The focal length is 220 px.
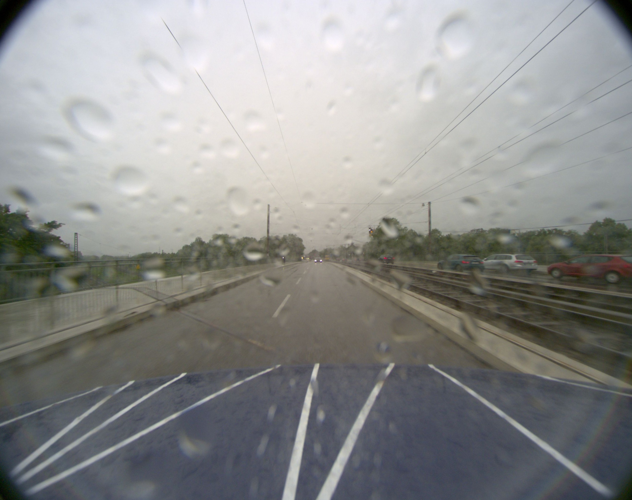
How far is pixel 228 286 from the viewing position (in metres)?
10.8

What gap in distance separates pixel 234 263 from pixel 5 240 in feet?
59.5

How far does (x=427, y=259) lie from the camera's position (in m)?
41.8

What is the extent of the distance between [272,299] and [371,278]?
5955 mm

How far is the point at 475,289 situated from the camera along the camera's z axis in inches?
317

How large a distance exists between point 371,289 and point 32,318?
9.95 m

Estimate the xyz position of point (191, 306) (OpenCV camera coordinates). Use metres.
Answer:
(-4.24, 1.80, 7.47)

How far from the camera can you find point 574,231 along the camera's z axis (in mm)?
79112

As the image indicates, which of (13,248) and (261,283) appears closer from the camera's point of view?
(261,283)

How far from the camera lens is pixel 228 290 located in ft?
35.1

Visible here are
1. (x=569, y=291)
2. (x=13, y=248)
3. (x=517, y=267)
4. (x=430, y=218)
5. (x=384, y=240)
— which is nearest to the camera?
(x=569, y=291)

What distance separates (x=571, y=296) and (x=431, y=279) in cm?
473

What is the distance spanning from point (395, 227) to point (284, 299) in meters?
69.2

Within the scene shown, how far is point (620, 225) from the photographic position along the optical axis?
162ft

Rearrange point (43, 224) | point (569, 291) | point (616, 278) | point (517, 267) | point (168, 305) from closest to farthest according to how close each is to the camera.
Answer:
point (168, 305) → point (569, 291) → point (616, 278) → point (517, 267) → point (43, 224)

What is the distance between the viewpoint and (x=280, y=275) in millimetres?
16809

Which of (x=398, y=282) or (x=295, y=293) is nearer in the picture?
(x=295, y=293)

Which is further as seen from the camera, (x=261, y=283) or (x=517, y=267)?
(x=517, y=267)

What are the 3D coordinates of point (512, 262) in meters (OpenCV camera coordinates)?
(14.35, 0.71, 16.33)

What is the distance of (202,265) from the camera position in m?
17.3

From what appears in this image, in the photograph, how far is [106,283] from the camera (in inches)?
371

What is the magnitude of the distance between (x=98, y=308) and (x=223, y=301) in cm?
339

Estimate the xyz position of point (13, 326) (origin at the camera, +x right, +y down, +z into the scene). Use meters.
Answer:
(-6.76, 1.64, 4.94)
